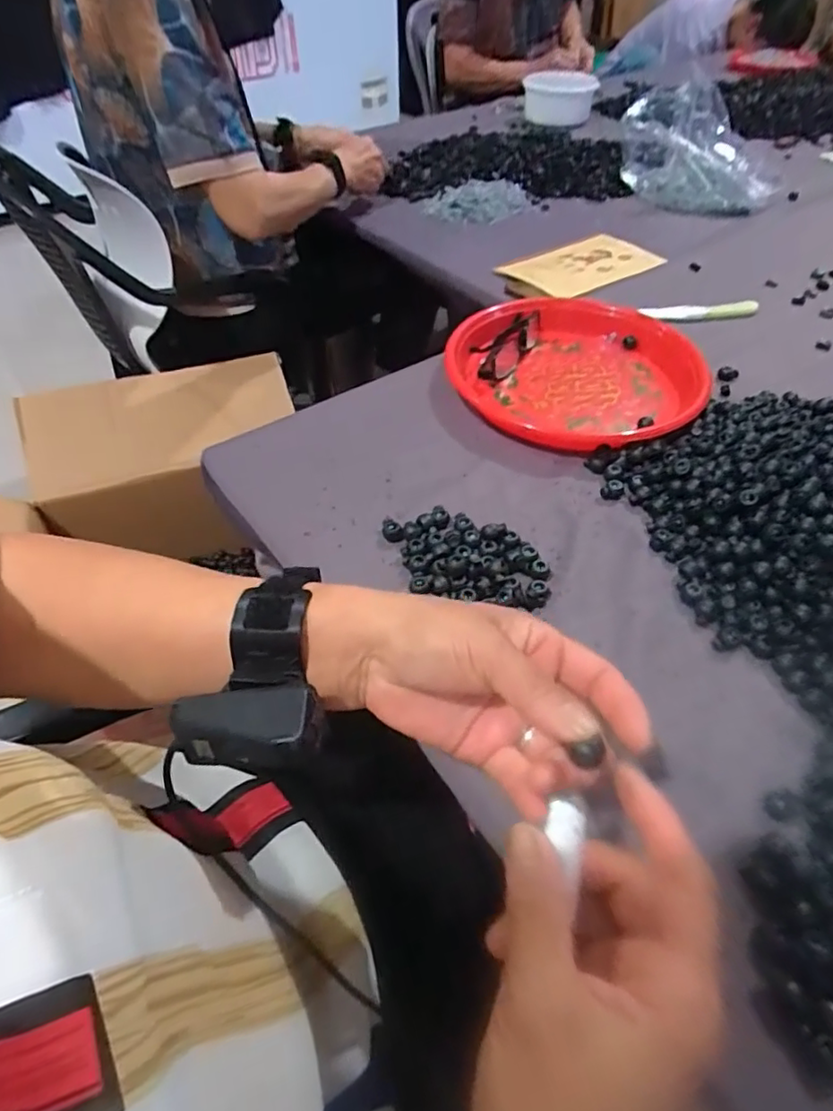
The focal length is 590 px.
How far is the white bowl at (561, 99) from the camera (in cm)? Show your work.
Opposite edges: (522, 84), (600, 84)
Physical span ≈ 18.3 cm
Apparent span = 600 − 522 = 78 px
Depth = focal length × physical span ÷ apparent span = 590 × 18.3 ÷ 78 = 138.4 cm
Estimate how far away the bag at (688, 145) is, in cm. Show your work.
Opposite edges: (620, 175), (774, 175)
Physical span ≈ 25.8 cm
Apparent span = 774 − 620 = 154 px
Depth = focal length × physical span ÷ apparent span = 590 × 25.8 ÷ 154 = 98.8 cm
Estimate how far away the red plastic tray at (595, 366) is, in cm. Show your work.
Opposite edges: (445, 371), (711, 381)
Physical span ≈ 27.5 cm
Apparent span = √((711 − 445)² + (381 − 371)²) = 266 px
Depth = focal length × physical span ÷ apparent span = 590 × 27.5 ÷ 266 = 61.0 cm
